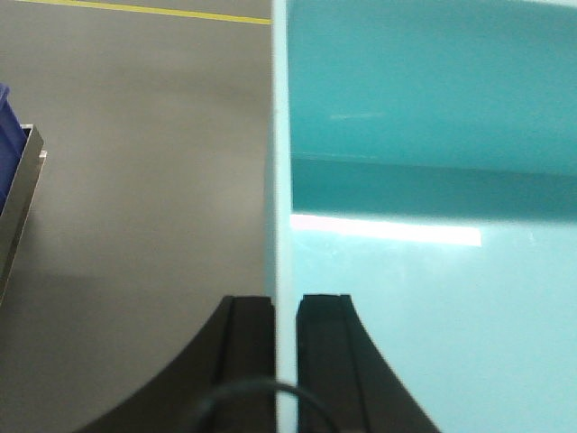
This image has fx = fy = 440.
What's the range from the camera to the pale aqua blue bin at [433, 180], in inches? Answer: 14.8 inches
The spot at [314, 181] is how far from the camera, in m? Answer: 0.340 metres
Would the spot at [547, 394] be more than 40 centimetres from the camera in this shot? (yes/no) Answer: no
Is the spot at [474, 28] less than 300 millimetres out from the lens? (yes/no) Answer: yes
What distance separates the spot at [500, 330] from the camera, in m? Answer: 0.233 metres
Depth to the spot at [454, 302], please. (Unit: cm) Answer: 24.1 centimetres
